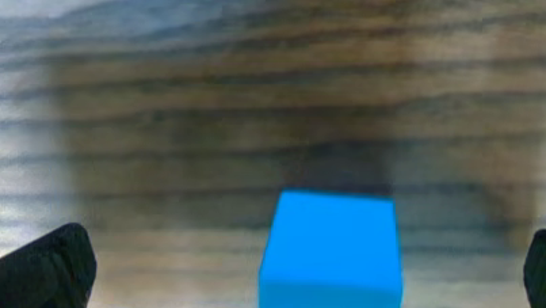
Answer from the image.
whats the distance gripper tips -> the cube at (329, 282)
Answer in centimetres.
approx. 2.2 cm

